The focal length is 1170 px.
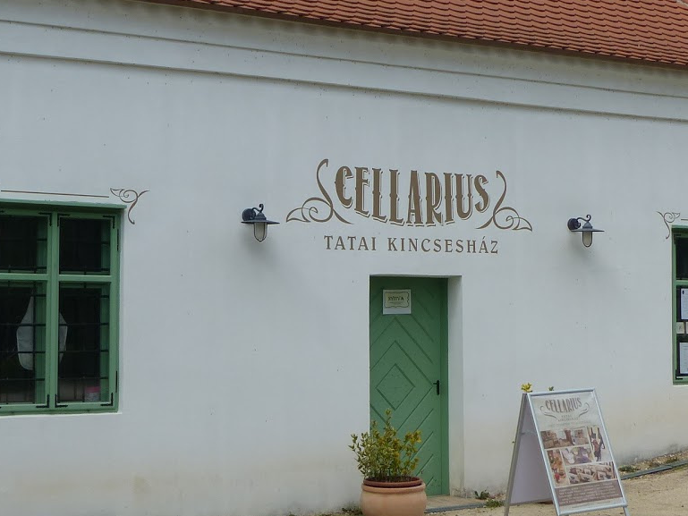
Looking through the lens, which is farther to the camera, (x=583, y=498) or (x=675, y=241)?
(x=675, y=241)

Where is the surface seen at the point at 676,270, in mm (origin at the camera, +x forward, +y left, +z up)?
(12817, -3610, -136)

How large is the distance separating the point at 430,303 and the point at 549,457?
2.40 meters

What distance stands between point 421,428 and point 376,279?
5.02 ft

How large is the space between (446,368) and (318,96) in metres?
2.94

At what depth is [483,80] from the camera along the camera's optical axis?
1142 centimetres

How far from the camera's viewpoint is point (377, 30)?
10631mm

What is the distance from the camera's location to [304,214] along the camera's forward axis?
34.3 ft

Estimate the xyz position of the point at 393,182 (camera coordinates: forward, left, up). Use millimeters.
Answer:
(10908, -455, 697)

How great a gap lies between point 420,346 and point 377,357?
508mm

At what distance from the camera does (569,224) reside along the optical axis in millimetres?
11902

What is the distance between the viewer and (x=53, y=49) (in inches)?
367

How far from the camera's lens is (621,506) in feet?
31.5

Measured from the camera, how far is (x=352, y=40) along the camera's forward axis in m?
10.7

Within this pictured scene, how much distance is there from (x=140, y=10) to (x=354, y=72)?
2.09m

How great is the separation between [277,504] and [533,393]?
2.50m

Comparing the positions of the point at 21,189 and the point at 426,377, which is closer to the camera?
the point at 21,189

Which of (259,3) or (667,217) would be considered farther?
(667,217)

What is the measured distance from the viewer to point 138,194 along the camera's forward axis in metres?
9.65

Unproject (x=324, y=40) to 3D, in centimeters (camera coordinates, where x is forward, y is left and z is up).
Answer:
(1052, 18, 195)

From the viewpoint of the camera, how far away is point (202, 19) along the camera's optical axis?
9.92 m
